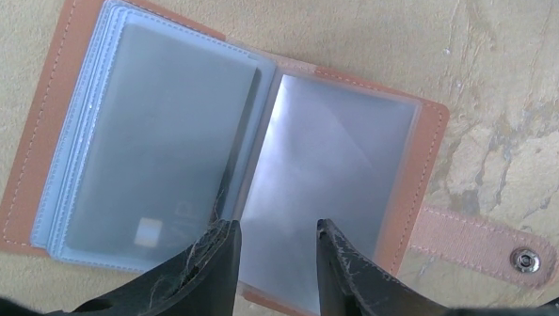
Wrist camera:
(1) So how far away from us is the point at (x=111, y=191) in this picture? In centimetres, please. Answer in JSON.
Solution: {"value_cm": 15.6}
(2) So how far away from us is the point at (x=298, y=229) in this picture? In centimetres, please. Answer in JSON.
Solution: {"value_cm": 17.0}
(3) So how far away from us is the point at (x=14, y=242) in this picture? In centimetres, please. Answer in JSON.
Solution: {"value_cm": 15.5}
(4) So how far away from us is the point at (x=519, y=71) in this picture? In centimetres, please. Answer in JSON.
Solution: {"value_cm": 23.1}
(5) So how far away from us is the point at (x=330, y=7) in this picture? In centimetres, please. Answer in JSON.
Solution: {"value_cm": 18.7}
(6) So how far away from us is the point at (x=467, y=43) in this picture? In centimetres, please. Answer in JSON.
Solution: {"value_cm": 21.6}
